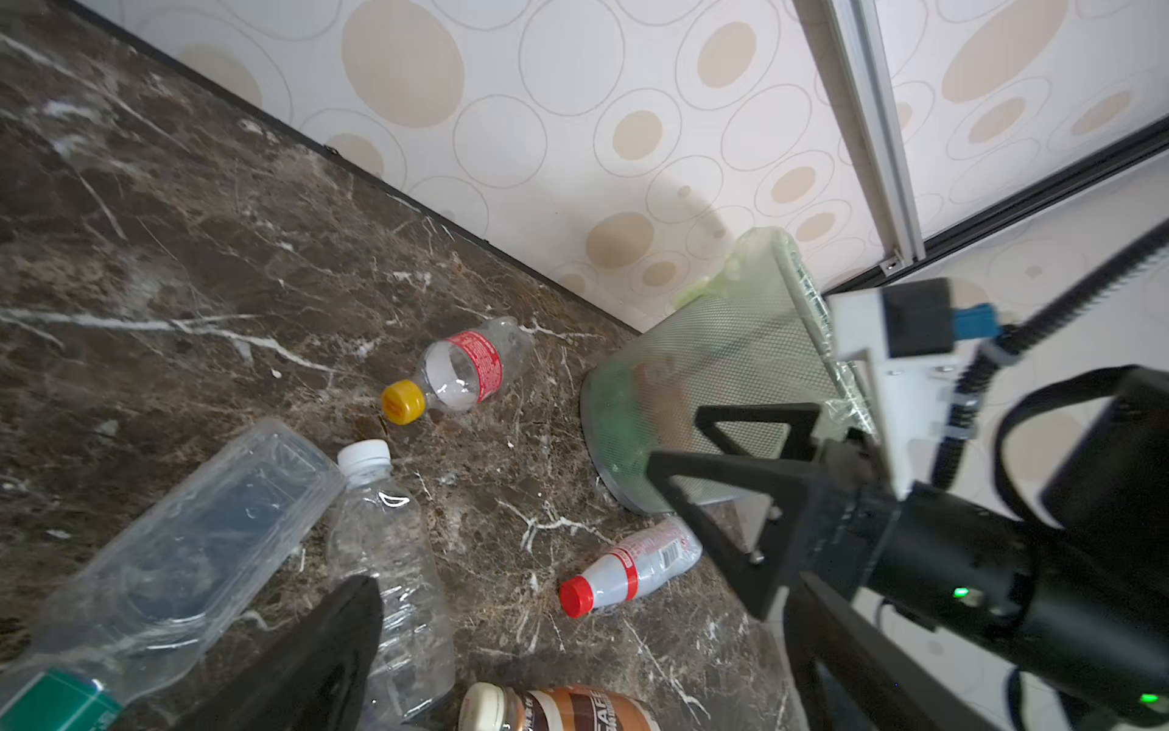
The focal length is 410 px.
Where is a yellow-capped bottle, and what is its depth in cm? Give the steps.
Location: (477, 361)
Edges: (389, 418), (522, 329)
Span in the image = sqrt((522 - 389)^2 + (418 - 329)^2) = 160 px
Real span ≈ 14.6 cm
Distance = focal length * real span / span in the image = 410 * 14.6 / 160 = 37.4 cm
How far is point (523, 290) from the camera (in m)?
0.544
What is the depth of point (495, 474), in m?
0.390
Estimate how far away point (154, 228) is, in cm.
26.5
